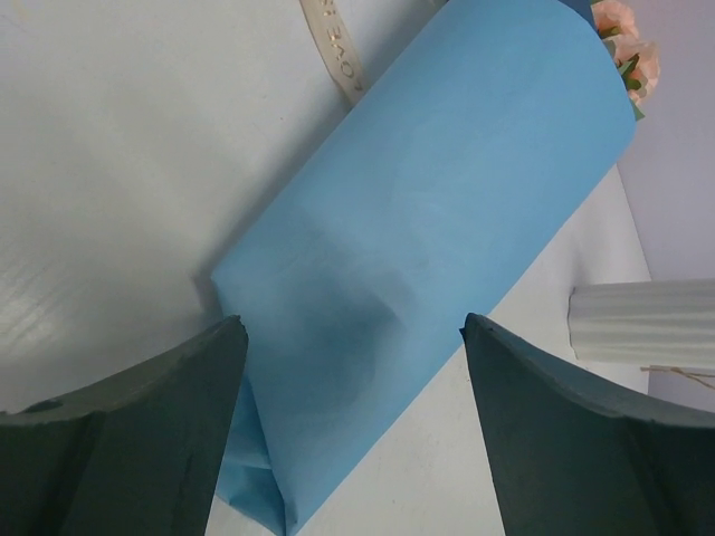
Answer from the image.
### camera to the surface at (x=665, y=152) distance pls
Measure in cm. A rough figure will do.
61 centimeters

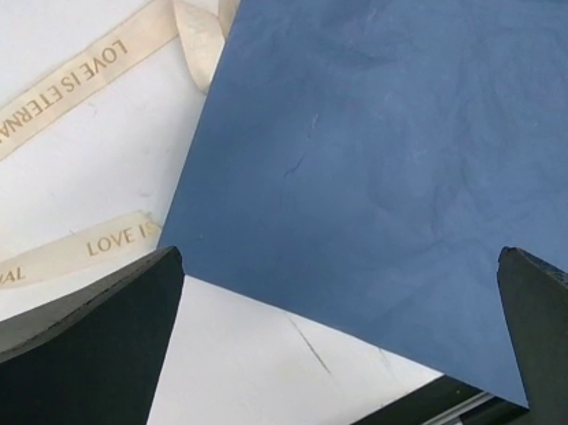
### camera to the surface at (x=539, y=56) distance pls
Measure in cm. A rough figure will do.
31 centimeters

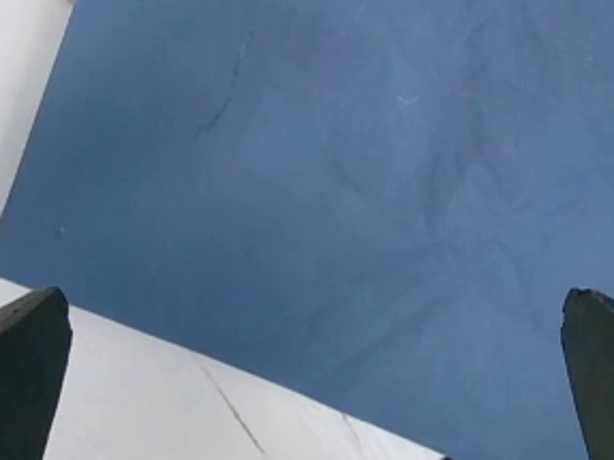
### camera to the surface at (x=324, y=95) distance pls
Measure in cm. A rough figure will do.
34 centimeters

